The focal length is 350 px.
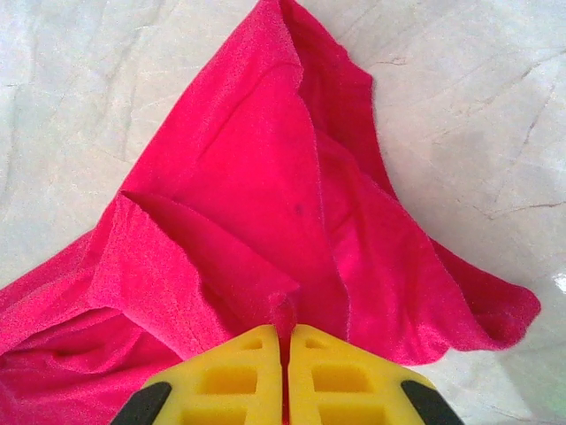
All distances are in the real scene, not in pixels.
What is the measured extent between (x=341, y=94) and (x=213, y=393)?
0.608 feet

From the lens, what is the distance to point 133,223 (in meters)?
0.228

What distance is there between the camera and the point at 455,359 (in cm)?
20.7

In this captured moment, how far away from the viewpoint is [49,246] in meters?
0.378

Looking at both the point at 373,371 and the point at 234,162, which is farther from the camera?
the point at 234,162

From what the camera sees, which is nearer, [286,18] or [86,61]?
[286,18]

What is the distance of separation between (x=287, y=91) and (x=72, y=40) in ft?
0.794

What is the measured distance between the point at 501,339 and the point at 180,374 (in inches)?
6.96

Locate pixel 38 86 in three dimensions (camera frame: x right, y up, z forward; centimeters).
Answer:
(-24.1, 12.8, 34.5)

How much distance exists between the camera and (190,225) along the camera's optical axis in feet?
0.722

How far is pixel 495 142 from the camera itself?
0.182 m

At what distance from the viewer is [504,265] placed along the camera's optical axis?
0.189 meters

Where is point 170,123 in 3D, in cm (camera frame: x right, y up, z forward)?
(-8.0, 6.6, 25.5)

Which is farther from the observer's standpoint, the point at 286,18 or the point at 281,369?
the point at 286,18

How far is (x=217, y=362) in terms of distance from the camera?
0.234 feet

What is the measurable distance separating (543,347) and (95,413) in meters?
0.389

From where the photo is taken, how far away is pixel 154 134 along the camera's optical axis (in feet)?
0.937
